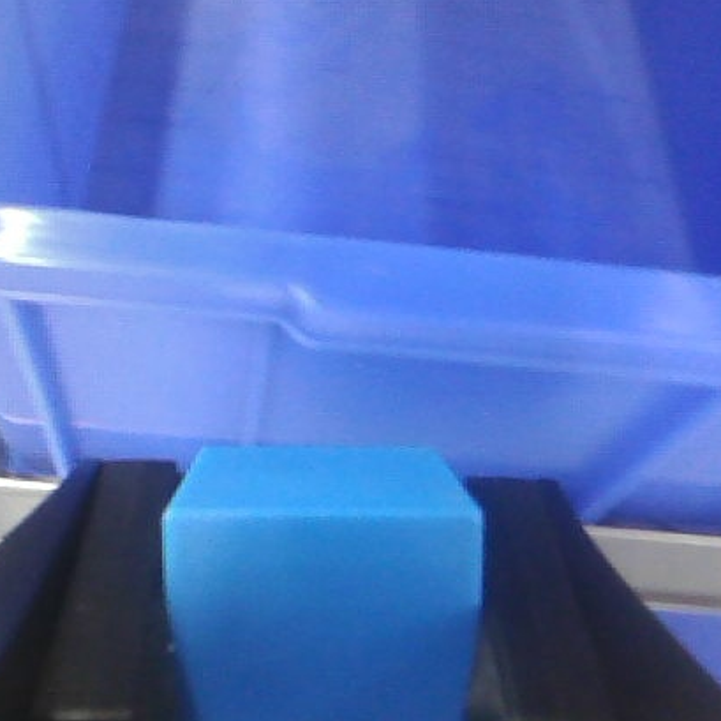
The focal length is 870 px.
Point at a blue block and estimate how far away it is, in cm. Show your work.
Location: (325, 564)
Edges: (173, 627), (476, 627)
Apparent size = 476 - 173 = 303 px
Actual size ~ 3.3 cm
Distance from the camera = focal length * actual size / apparent size = 870 * 3.3 / 303 = 9.5 cm
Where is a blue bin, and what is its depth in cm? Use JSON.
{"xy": [520, 217], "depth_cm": 43.8}
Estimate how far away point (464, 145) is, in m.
0.456
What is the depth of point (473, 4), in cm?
51.1
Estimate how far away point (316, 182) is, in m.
0.432
